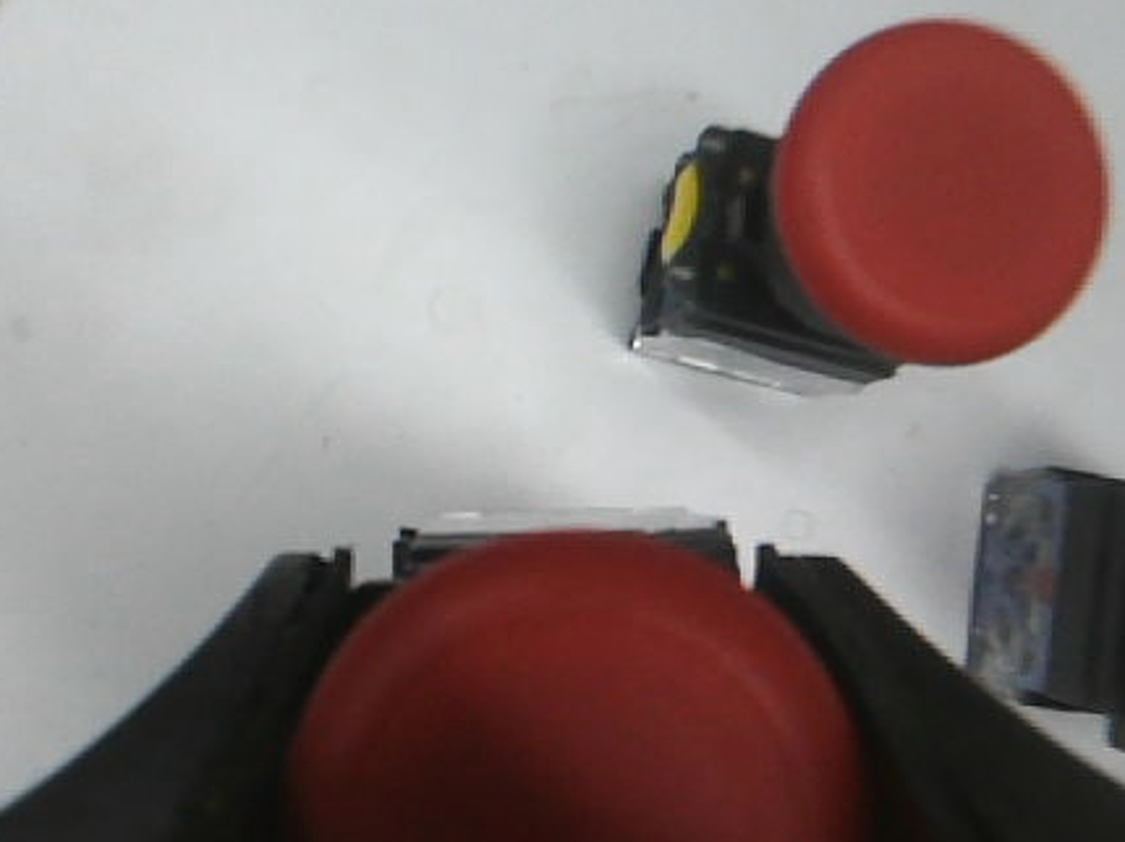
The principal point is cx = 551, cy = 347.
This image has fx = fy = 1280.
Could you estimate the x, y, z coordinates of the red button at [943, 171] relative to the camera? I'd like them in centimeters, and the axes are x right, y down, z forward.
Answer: 4.3, -1.9, 14.1
